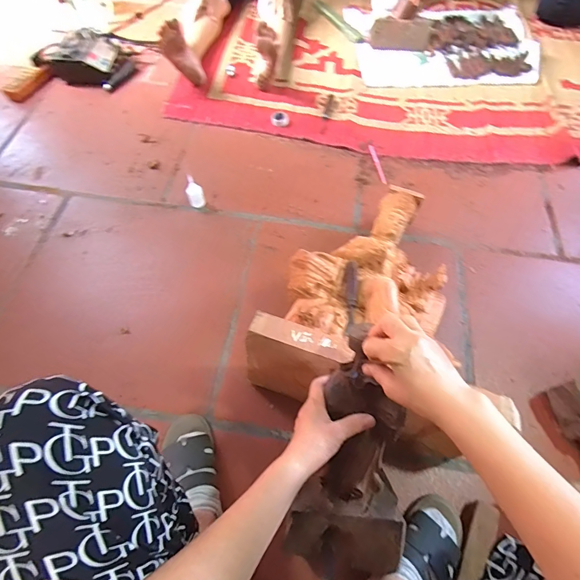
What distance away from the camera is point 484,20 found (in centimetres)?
144.3

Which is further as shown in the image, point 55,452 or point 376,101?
point 376,101

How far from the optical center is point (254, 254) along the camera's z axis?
35.80 inches

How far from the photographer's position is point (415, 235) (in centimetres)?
93.3

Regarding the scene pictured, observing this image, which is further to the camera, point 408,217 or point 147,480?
point 408,217

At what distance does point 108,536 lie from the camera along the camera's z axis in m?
0.31

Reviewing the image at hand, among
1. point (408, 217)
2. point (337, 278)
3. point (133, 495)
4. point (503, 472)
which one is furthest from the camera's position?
point (408, 217)

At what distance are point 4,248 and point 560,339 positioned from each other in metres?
1.34

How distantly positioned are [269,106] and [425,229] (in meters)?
0.64

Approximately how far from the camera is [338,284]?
70.2 cm

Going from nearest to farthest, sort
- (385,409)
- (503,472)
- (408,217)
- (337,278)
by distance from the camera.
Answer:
1. (503,472)
2. (385,409)
3. (337,278)
4. (408,217)

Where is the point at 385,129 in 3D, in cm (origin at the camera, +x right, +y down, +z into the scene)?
(29.8, -49.9, 113.5)

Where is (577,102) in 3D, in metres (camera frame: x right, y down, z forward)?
(0.942, -0.614, 1.195)

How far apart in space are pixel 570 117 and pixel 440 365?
1.24m

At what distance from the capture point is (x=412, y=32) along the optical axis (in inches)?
51.62

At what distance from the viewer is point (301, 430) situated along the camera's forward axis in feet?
1.55

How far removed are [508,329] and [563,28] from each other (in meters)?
1.37

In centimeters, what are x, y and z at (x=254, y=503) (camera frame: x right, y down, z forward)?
(-3.9, 23.3, 40.0)

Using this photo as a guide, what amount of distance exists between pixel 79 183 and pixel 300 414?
92.8 centimetres

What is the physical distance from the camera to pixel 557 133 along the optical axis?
1.13 metres

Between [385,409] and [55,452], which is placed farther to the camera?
[385,409]

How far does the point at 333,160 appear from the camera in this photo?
106.2 cm

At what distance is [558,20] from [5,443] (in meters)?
2.06
